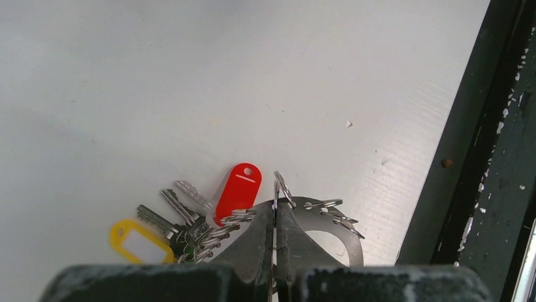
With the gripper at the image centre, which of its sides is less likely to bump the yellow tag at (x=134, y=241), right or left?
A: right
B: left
A: right
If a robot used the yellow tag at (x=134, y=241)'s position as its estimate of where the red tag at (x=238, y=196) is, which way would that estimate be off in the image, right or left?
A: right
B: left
B: left
